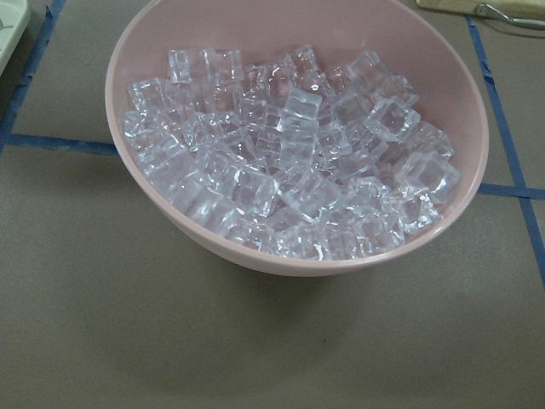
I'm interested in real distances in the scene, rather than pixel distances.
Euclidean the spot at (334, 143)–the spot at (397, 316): 12 centimeters
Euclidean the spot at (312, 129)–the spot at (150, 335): 16 centimeters
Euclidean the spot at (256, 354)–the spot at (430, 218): 13 centimeters
